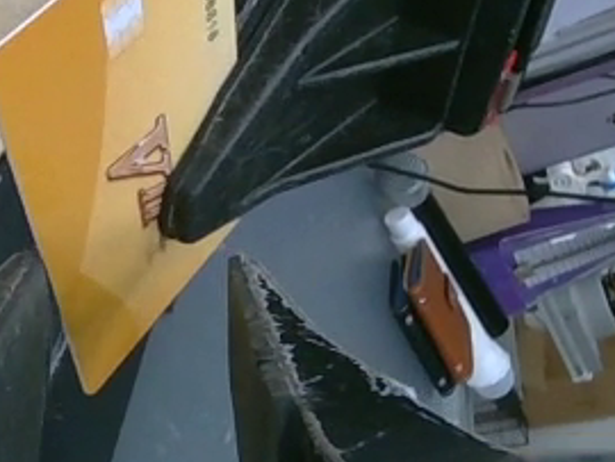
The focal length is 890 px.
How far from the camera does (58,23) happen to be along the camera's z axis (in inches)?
4.37

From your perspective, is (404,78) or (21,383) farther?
(404,78)

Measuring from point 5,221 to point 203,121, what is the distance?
8.76 inches

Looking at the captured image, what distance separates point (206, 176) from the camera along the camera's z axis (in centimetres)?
15.7

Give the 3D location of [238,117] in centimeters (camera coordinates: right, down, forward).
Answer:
(-1.3, -2.1, 16.0)

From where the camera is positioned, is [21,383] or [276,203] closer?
[21,383]

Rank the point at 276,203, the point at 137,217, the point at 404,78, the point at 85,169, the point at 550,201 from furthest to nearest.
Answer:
the point at 550,201, the point at 276,203, the point at 404,78, the point at 137,217, the point at 85,169

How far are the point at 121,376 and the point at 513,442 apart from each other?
9.425 ft

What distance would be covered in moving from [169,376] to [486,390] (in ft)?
1.832

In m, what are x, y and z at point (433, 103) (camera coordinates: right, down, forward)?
(0.029, -0.030, 0.207)

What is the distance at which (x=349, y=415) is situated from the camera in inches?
3.40

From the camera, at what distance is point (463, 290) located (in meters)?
0.894

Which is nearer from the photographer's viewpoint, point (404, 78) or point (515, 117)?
point (404, 78)

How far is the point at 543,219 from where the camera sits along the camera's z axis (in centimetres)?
97.2

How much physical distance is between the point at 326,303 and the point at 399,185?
21.8cm

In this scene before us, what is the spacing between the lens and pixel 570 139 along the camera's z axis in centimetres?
92.2

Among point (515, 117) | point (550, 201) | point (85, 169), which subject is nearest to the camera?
point (85, 169)

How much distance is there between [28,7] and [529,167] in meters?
0.703

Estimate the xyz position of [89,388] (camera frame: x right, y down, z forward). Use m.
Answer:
(-0.040, 0.029, 0.163)

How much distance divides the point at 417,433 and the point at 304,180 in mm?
107

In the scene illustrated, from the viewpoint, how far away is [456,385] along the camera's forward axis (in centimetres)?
82.4

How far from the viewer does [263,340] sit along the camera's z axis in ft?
0.349

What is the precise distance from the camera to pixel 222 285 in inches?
19.90
